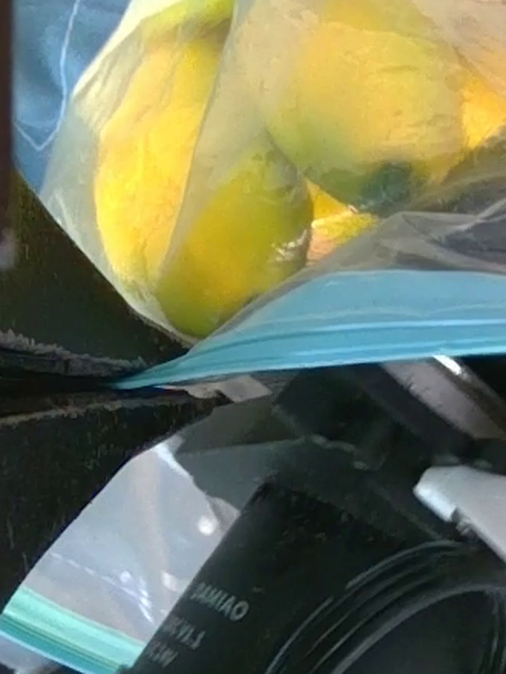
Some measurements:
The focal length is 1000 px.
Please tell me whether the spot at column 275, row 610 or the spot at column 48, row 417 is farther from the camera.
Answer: The spot at column 275, row 610 sits farther back.
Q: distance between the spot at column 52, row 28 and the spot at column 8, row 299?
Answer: That's roughly 209 mm.
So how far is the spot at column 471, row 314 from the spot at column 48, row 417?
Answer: Somewhere around 47 mm.
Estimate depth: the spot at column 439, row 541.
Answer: Looks like 130 mm.
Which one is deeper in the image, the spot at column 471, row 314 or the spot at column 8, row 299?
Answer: The spot at column 471, row 314, I'd say.
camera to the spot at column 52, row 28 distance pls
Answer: The depth is 270 mm.
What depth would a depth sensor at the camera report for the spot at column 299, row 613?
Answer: I'd estimate 132 mm.
